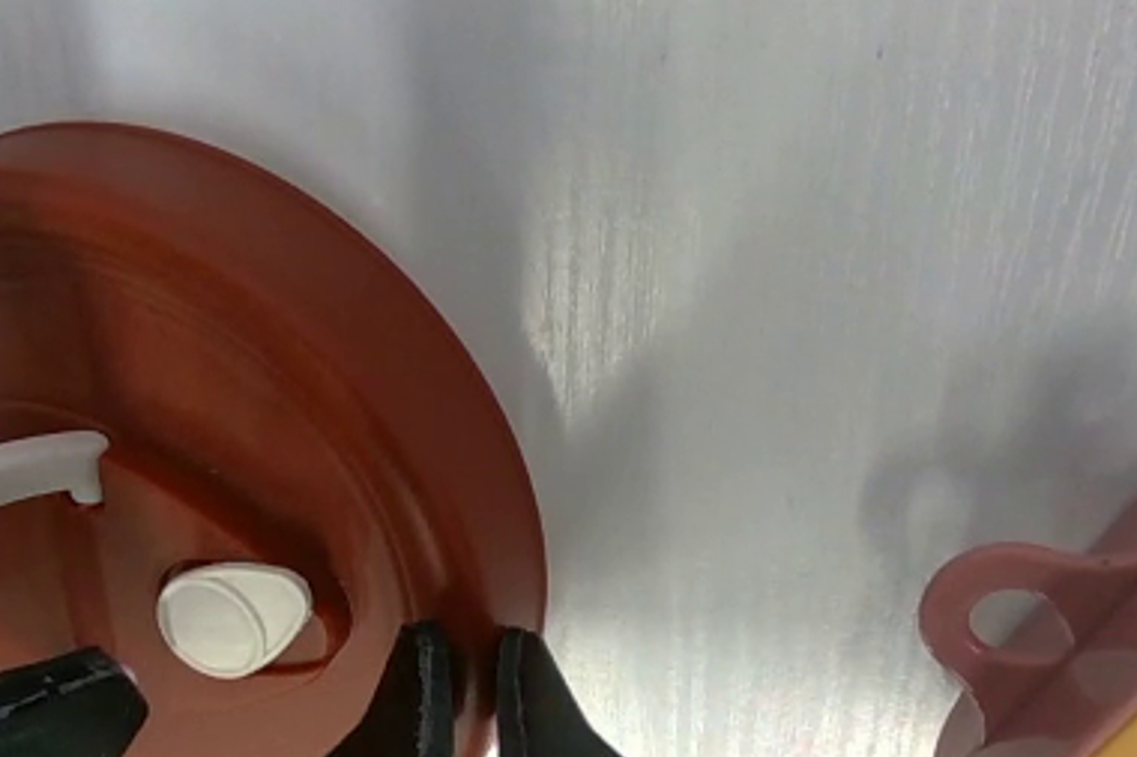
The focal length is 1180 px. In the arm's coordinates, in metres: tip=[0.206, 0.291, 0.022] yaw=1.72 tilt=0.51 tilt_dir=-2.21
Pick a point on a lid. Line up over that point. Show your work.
Lid: at (118, 282)
Where the gripper would land: (516, 602)
Offset right in the picture: about -0.043 m
Offset up in the picture: about 0.046 m
Picture right, in the arm's axes = (cos(yaw), sin(yaw)) = (cos(1.72), sin(1.72)) = (-0.149, 0.989)
Picture up, in the arm's axes = (-sin(yaw), cos(yaw)) = (-0.989, -0.149)
Move = offset right * picture right + offset up * picture up = -0.043 * (-0.149, 0.989) + 0.046 * (-0.989, -0.149) = (-0.039, -0.049) m
Target = tip + move = (0.206, 0.291) + (-0.039, -0.049) = (0.167, 0.242) m
Distance to move = sqrt((-0.039)^2 + (-0.049)^2) = 0.063 m
Lined up already (within 0.02 m)? 0.063 >= 0.02, so no
